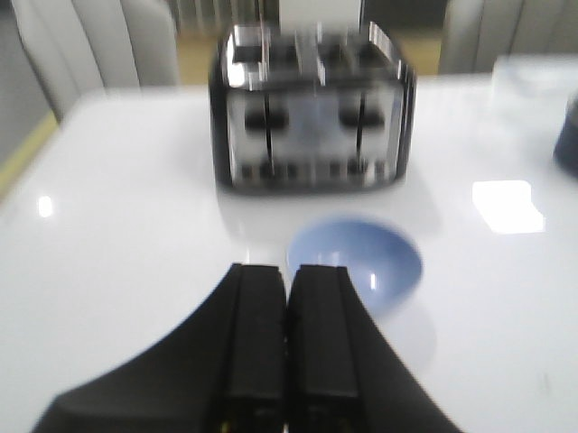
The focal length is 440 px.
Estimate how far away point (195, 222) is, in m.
0.58
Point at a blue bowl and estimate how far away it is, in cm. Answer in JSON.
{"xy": [382, 262], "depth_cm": 48.7}
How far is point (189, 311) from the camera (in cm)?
46.0
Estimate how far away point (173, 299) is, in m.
0.47
